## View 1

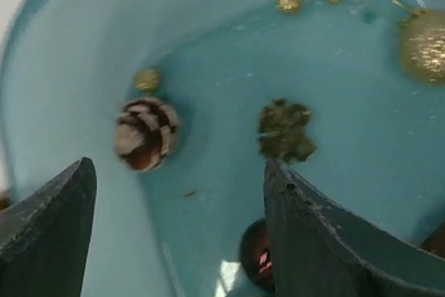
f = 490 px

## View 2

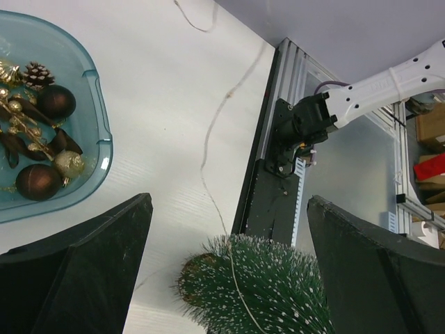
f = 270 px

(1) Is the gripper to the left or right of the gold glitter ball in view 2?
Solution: Right
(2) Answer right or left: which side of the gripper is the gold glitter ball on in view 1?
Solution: Right
